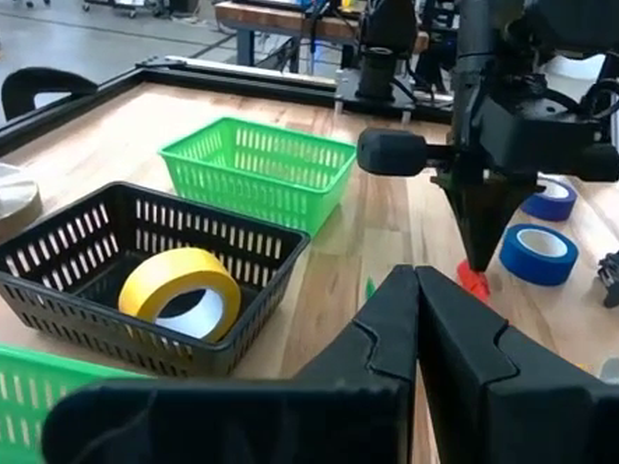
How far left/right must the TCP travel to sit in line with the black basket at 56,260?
Left: 21.7 centimetres

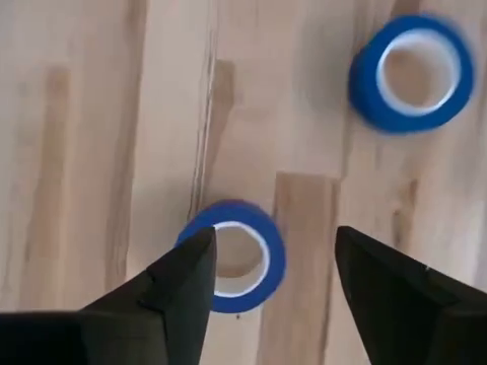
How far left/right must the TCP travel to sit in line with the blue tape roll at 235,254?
Left: 2.0 centimetres

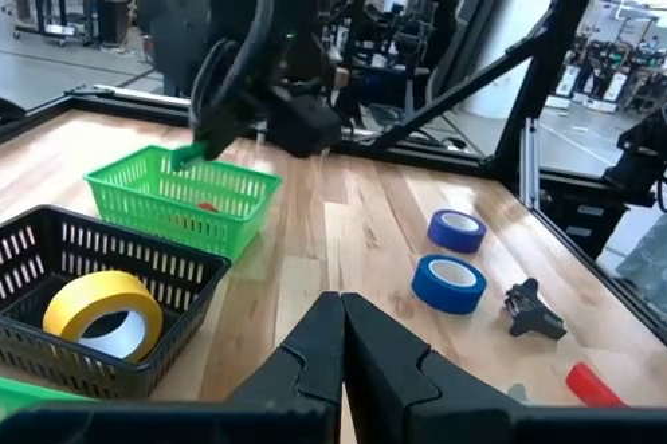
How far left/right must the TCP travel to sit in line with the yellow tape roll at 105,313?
Left: 12.5 centimetres

